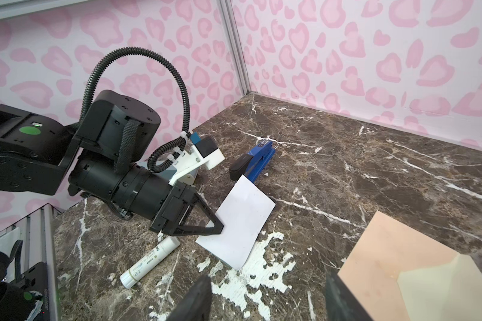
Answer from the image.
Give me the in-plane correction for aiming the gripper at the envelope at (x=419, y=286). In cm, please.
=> 20.4 to the right; 18.0 down
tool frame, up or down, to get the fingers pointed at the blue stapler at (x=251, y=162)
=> down
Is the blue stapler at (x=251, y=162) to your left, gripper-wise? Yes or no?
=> yes
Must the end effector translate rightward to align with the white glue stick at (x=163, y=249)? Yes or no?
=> no
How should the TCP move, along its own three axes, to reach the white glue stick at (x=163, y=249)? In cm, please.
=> 18.1 to the left; 21.8 down; 18.9 forward
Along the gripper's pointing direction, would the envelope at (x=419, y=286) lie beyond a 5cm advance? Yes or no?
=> yes
